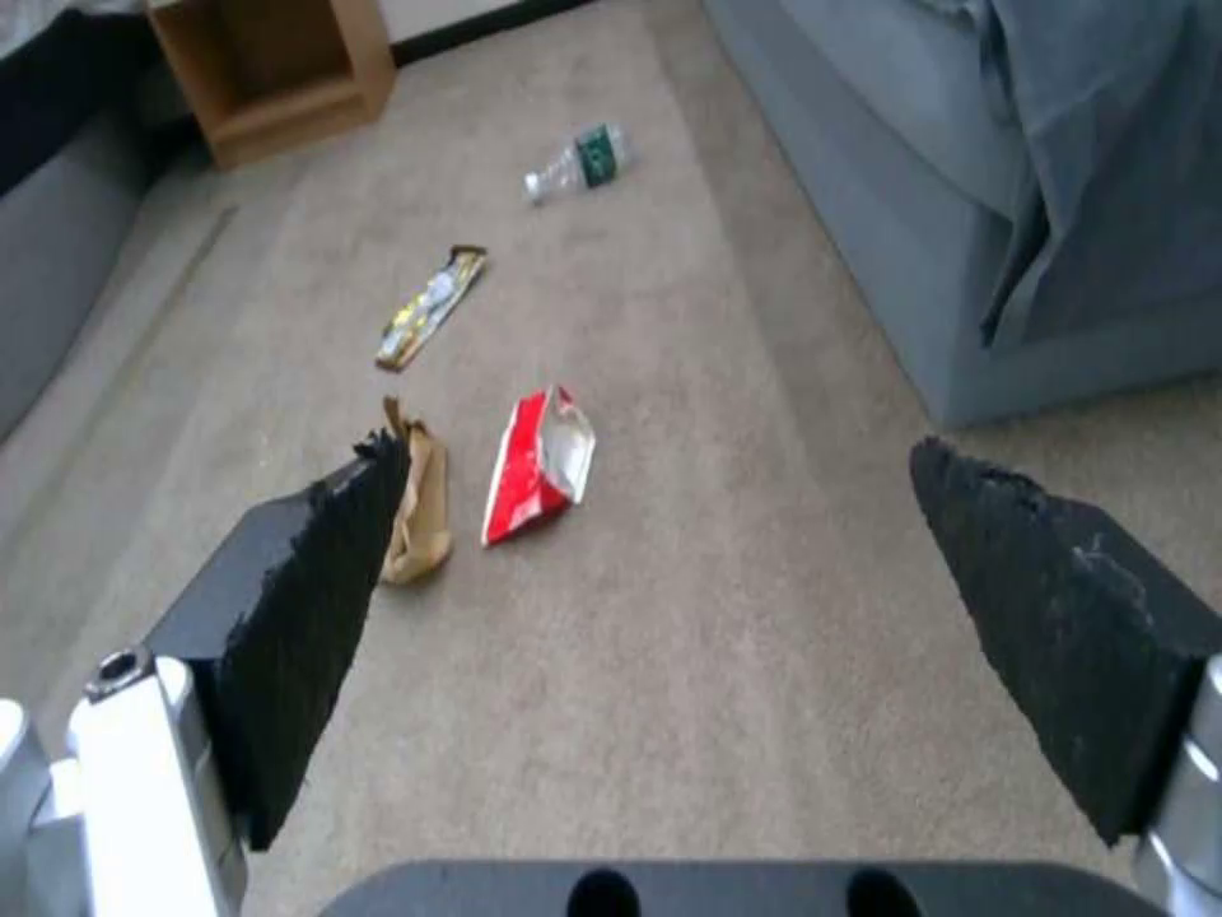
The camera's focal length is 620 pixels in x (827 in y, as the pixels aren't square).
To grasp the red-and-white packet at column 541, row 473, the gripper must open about ninety-seven millimetres.
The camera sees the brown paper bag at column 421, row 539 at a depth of five hundred eighty-four millimetres.
